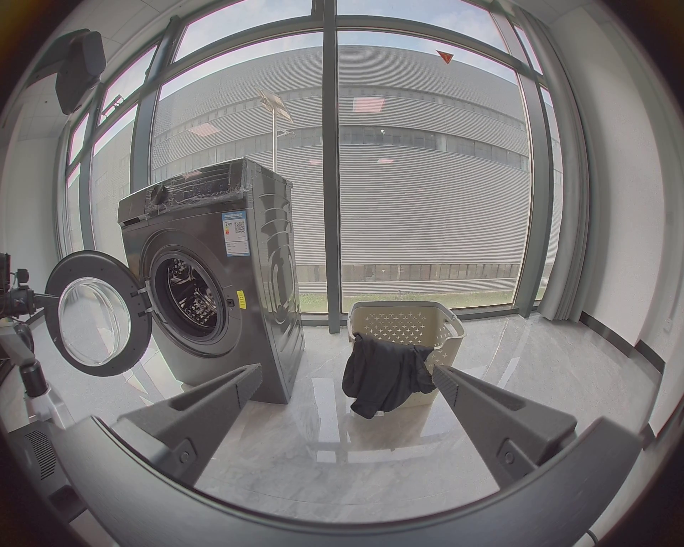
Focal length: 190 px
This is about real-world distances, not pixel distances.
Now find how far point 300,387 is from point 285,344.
9.8 in

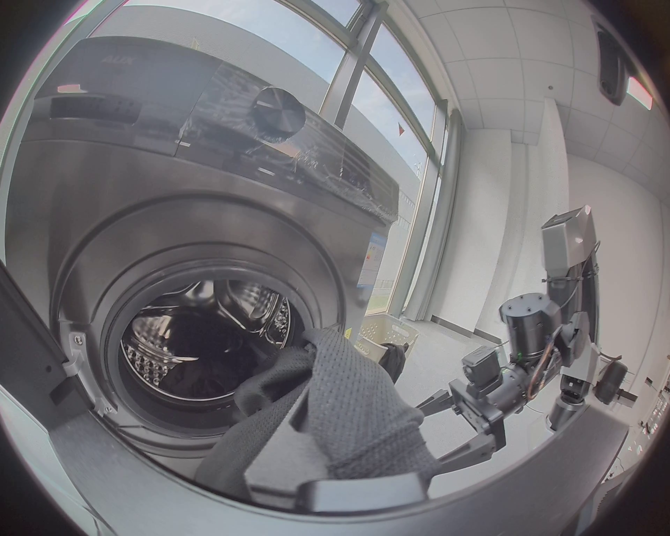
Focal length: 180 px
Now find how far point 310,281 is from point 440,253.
84.9 in

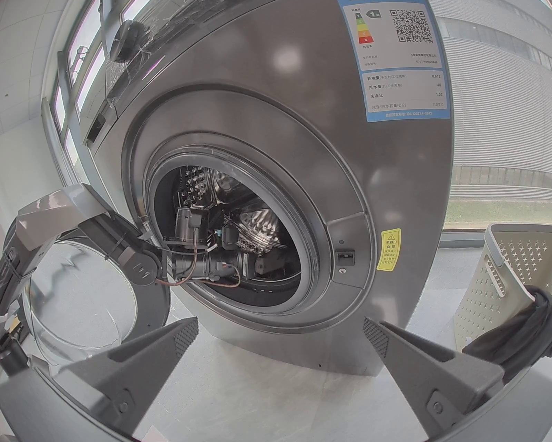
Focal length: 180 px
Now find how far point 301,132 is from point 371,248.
5.2 in

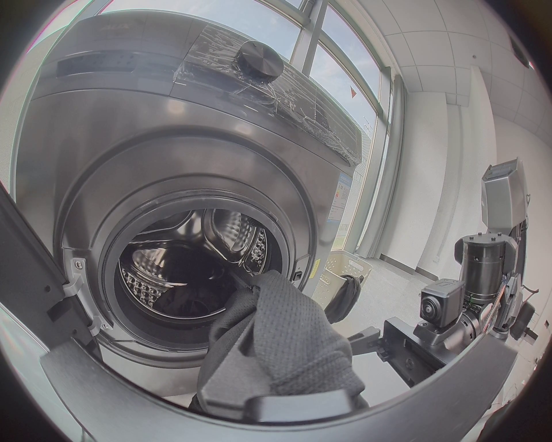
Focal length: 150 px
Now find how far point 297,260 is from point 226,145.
10.2 in

